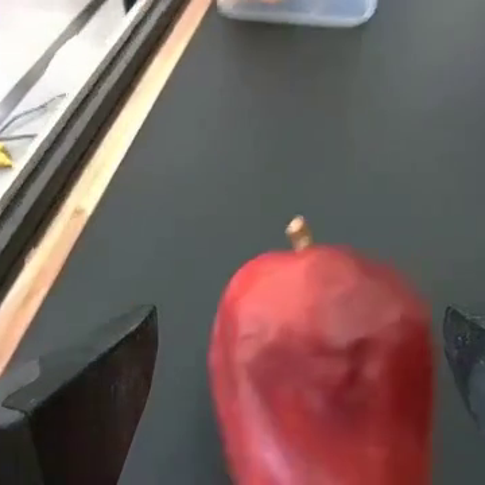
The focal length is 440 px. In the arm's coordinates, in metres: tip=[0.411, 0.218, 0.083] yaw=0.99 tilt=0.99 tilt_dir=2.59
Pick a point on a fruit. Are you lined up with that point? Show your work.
Fruit: at (321, 357)
Going straight down, the gripper lands at: (303, 328)
Gap right in the image ≈ 0.004 m
Gap up in the image ≈ -0.007 m
Image right, in the arm's axes = (cos(yaw), sin(yaw)) = (cos(0.99), sin(0.99)) = (0.549, 0.836)
Image up, in the arm's axes = (-sin(yaw), cos(yaw)) = (-0.836, 0.549)
Move = gap right × image right + gap up × image up = 0.004 × (0.549, 0.836) + (-0.007) × (-0.836, 0.549) = (0.008, 0.000) m
Target = tip + move = (0.411, 0.218) + (0.008, 0.000) = (0.419, 0.218) m
Distance to move = √(0.008² + 0.000²) = 0.008 m
Lined up (within 0.02 m)? 0.008 < 0.02, so yes
